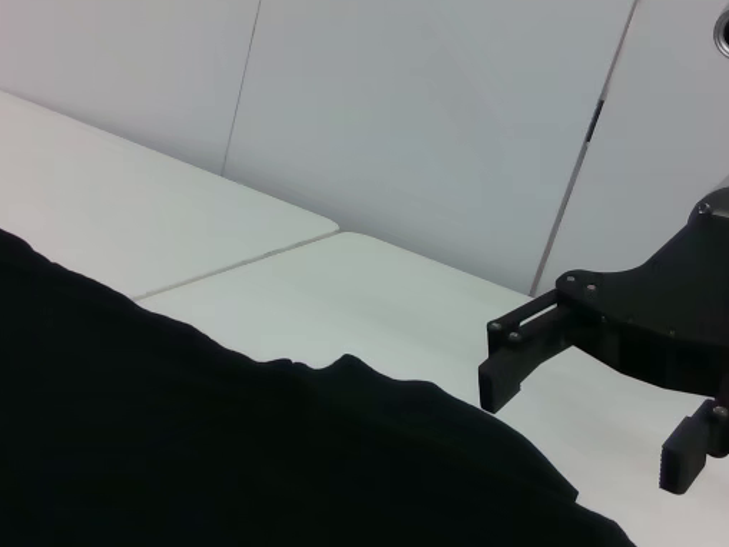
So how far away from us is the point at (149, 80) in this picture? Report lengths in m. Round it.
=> 1.00 m
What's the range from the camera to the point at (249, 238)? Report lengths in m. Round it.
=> 0.81 m
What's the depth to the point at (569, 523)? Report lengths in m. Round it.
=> 0.45 m
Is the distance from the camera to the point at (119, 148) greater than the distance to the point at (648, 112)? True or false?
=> True
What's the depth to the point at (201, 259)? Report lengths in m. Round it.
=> 0.72 m
